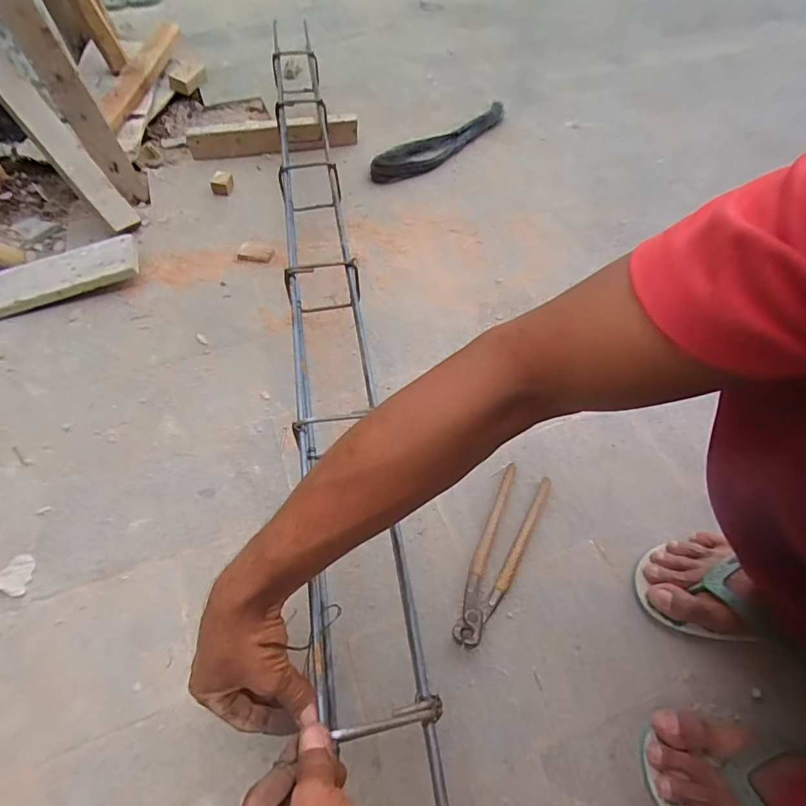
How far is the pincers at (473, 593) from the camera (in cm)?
53.0
